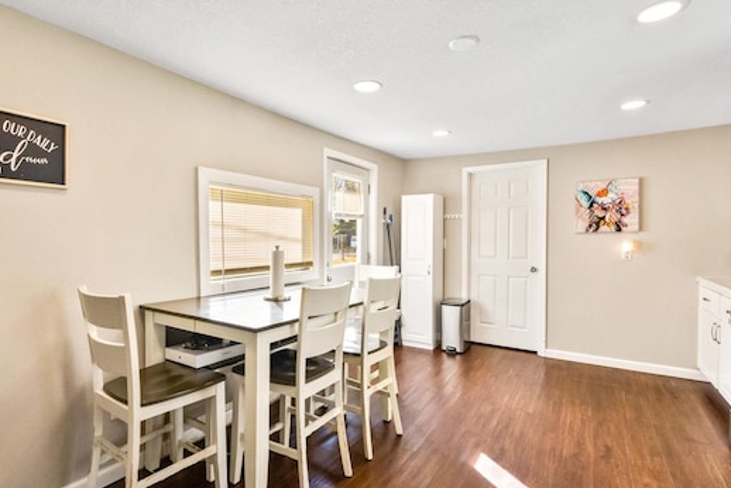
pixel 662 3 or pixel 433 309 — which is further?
pixel 433 309

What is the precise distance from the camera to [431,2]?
177 centimetres

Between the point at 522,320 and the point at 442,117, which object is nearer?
the point at 442,117

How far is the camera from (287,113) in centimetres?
325

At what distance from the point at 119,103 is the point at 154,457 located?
194 cm

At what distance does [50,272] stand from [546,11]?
2.55m

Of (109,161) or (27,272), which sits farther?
(109,161)

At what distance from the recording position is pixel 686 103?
128 inches

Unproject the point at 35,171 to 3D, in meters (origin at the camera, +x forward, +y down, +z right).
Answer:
(1.78, -0.33, -1.52)

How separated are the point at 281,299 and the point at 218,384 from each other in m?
0.69

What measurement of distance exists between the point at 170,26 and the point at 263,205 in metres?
1.42

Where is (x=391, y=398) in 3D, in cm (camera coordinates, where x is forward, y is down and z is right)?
(271, 102, 16)

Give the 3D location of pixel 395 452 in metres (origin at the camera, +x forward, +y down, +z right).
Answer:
(2.51, 1.28, 0.18)

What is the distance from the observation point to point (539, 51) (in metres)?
2.27

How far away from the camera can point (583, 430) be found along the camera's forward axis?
2860 millimetres

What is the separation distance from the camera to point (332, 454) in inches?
96.5

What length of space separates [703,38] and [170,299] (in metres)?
3.16

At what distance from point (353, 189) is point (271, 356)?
2471mm

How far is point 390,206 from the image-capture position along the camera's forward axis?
504cm

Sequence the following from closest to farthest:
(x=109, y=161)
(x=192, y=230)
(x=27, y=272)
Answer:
(x=27, y=272) < (x=109, y=161) < (x=192, y=230)

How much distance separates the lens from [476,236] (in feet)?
16.5

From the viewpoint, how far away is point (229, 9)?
177 cm

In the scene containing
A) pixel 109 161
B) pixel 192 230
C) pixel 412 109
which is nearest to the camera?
pixel 109 161
